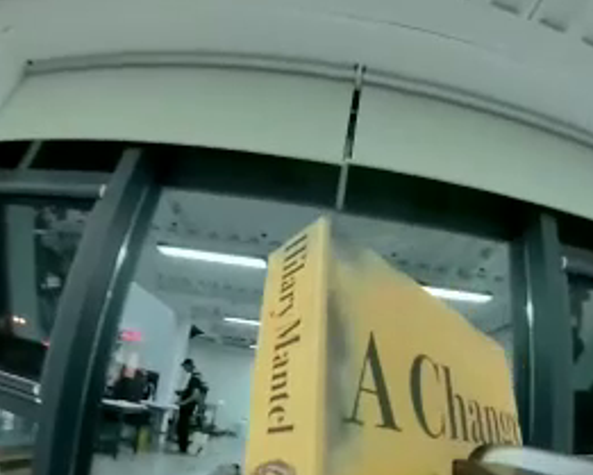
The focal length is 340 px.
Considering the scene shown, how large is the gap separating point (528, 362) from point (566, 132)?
100.7 centimetres

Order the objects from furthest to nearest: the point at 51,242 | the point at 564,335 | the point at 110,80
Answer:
1. the point at 110,80
2. the point at 51,242
3. the point at 564,335

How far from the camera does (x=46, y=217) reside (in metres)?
1.22

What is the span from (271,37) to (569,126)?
1.29 metres

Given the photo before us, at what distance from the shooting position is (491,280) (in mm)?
3265

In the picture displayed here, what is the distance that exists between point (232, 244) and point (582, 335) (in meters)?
3.22

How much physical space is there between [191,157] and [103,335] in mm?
813

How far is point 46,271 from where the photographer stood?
1.12m

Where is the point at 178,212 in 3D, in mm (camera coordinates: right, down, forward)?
(-1168, -264, 3366)

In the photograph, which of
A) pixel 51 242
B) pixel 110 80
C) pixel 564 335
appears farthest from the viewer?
pixel 110 80

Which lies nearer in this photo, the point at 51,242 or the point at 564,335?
the point at 564,335

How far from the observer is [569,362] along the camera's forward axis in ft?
2.79

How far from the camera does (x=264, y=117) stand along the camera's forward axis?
125.3 cm

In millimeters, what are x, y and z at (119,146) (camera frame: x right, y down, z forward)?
(-701, -374, 1308)

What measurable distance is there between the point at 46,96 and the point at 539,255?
2172mm

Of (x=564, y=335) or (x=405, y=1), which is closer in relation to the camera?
(x=564, y=335)

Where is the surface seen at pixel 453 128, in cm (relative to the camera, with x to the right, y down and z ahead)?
(58.9, -43.8, 122.7)

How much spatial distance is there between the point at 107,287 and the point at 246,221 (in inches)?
86.81

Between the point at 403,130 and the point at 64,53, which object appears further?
the point at 64,53

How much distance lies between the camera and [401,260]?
338.7 cm

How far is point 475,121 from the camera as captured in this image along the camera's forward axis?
1246 millimetres

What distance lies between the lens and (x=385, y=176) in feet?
4.72

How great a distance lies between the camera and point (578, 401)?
32.78 inches
